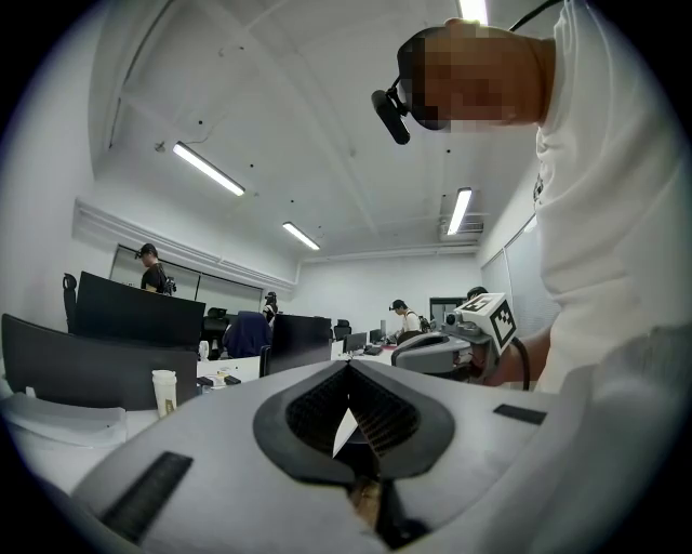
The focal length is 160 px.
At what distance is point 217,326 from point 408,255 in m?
4.269

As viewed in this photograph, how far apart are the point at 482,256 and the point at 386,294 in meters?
2.328

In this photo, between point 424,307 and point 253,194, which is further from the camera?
point 424,307

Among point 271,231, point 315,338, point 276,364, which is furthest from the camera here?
point 271,231

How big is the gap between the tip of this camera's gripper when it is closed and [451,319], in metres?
0.198

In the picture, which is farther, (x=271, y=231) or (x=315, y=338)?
(x=271, y=231)

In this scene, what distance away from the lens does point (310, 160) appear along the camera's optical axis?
2.283 metres

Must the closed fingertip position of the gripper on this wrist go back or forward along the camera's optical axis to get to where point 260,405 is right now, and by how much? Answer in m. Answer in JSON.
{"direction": "back", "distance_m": 0.062}

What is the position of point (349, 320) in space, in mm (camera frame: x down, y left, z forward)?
(1131, -78, 4020)

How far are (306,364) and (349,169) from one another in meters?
2.778

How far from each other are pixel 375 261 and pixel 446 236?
181.4 cm

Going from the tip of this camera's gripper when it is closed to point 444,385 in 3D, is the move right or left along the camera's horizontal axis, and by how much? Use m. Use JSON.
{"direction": "right", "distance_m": 0.037}

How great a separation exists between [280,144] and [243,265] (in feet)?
8.417

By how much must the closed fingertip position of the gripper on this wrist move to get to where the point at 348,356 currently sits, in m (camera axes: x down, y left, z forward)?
(0.897, -0.016, 1.695)

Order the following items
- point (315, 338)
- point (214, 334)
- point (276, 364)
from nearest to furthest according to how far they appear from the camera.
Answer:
point (276, 364), point (315, 338), point (214, 334)

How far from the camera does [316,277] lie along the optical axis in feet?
15.726

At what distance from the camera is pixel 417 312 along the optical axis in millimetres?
3475

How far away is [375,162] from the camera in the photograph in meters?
2.296

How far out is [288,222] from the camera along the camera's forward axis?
302.8cm

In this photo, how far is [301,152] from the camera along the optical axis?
2.125m

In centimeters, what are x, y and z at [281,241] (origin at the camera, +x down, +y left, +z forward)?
(-104.1, 197.0, 468.7)

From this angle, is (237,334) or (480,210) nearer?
(237,334)

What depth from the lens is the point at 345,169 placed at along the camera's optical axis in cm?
235.4

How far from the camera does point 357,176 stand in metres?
2.585

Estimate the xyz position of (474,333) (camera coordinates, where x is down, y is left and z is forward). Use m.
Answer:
(0.078, -0.172, 0.180)

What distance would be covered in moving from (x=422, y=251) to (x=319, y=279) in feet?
9.461

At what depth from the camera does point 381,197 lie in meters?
3.055
